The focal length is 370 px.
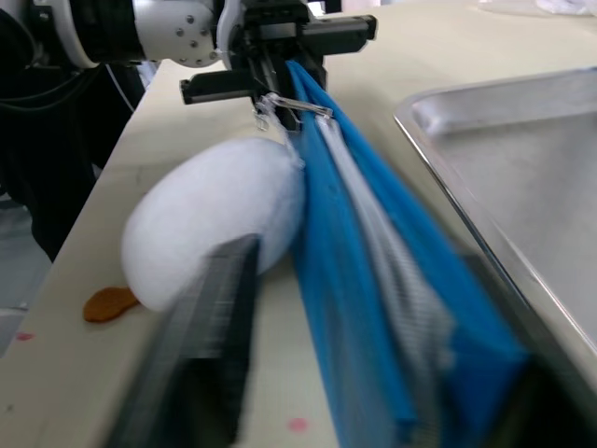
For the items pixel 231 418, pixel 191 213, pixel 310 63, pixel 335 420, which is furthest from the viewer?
pixel 310 63

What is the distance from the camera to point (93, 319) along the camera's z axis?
0.17m

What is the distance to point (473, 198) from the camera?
0.19 meters

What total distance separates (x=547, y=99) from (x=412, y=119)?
11.7 cm

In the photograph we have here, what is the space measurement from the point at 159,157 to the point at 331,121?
199 millimetres

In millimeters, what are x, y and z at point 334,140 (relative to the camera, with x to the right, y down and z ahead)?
(12, -27, 123)

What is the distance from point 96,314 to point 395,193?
0.15 meters

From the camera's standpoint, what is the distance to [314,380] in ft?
0.42

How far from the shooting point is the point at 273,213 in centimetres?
15.1

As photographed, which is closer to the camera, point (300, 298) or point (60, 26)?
point (300, 298)

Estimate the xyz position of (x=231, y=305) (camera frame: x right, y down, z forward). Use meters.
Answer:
(-0.012, 0.015, 0.065)

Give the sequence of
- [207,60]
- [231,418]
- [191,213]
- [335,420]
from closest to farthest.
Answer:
[231,418]
[335,420]
[191,213]
[207,60]

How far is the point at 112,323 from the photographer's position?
0.17 metres

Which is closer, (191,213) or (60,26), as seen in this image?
(191,213)

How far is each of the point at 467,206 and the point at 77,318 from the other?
198 millimetres

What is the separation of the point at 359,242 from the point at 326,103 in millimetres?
84

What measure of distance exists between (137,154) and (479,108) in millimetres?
276

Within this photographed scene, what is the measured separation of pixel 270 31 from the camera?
0.20 meters

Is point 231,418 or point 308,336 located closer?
point 231,418

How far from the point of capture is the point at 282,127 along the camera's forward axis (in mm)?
176

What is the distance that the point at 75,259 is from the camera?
20.6 centimetres

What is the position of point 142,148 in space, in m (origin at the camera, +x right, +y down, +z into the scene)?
(-0.132, -0.061, 0.309)

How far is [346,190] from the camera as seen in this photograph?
0.10 metres
